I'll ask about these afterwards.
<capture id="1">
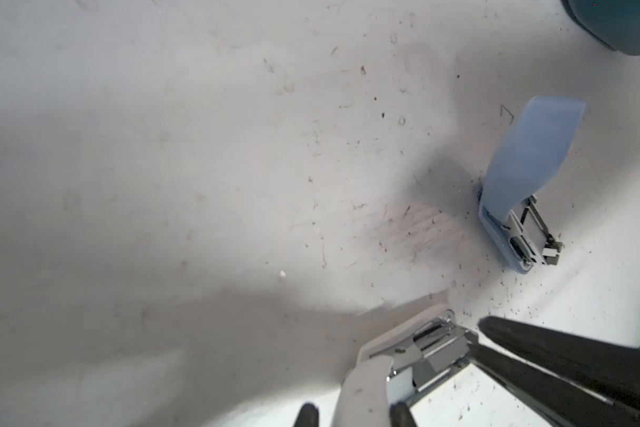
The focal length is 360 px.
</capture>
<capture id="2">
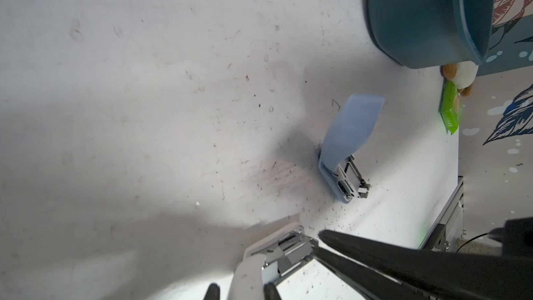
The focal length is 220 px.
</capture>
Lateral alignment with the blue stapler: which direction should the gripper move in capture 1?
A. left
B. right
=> B. right
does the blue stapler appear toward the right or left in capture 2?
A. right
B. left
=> A. right
